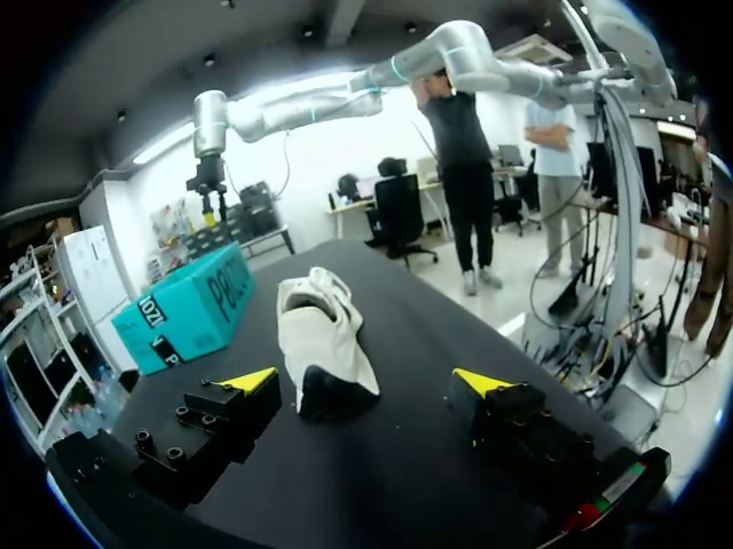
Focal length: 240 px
Compute the depth of the teal box near (195, 310) in camera coordinates. 37.0 cm
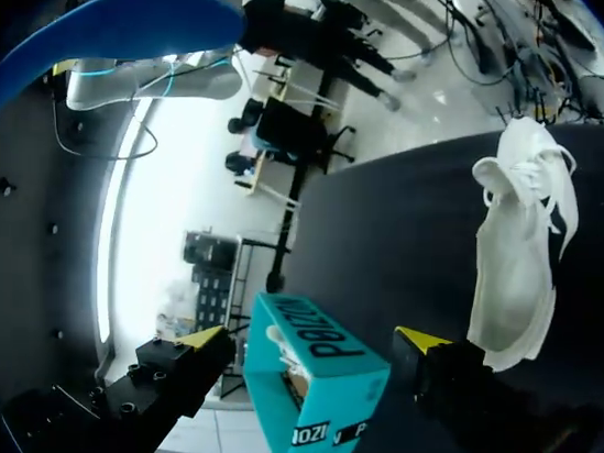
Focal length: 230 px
Compute the depth of the shoebox near (317, 386) in camera coordinates. 26.6 cm
